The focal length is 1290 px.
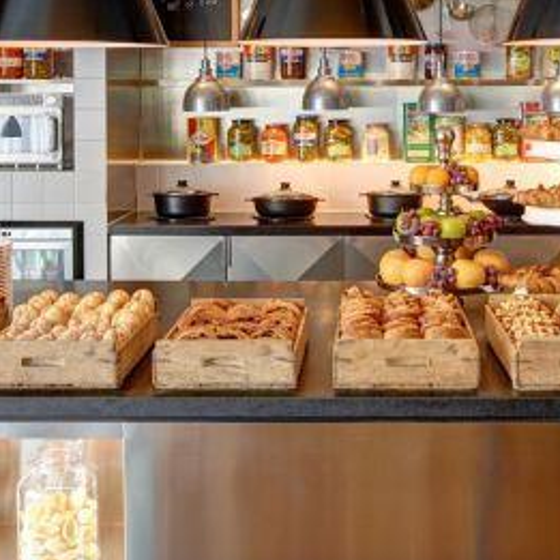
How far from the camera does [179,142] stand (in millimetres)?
7026

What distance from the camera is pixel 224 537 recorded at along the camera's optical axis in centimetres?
250

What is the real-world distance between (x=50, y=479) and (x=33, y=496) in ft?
0.15

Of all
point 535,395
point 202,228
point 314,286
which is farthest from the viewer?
point 202,228

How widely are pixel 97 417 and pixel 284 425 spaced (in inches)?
13.8

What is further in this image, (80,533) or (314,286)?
(314,286)

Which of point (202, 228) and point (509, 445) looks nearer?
point (509, 445)

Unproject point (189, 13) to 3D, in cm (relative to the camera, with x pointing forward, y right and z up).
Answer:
(684, -48, 141)

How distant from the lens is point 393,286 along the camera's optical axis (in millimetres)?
3373

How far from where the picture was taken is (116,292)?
3.02 metres

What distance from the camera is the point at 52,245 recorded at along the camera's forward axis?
20.3 feet

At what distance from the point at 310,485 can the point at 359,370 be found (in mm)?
242

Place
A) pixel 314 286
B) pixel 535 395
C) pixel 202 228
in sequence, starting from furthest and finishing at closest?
1. pixel 202 228
2. pixel 314 286
3. pixel 535 395

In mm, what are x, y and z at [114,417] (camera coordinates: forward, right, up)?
(2446, -308, -256)

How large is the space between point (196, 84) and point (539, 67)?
1.88 metres

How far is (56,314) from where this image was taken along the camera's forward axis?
8.93ft

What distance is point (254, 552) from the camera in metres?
2.51

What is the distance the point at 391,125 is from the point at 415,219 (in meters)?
3.63

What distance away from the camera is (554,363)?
7.95ft

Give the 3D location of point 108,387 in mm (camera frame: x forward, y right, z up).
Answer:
(2494, -326, -204)

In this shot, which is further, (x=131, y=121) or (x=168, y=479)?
(x=131, y=121)

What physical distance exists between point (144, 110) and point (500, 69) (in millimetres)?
1932

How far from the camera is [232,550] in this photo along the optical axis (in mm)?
2511
